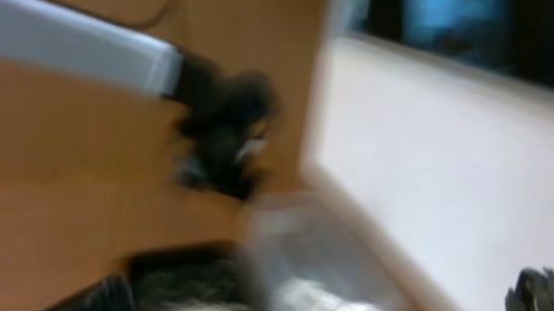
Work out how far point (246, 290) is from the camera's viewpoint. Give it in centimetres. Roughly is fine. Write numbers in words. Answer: sixty-four centimetres
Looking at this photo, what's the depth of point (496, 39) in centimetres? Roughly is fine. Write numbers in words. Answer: sixty centimetres
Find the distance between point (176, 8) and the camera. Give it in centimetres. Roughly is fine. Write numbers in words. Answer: eighty-eight centimetres
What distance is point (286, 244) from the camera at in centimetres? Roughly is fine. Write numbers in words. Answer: sixty-nine centimetres
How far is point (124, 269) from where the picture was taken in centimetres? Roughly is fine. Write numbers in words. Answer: sixty-seven centimetres
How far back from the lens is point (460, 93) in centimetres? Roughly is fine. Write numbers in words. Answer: sixty centimetres
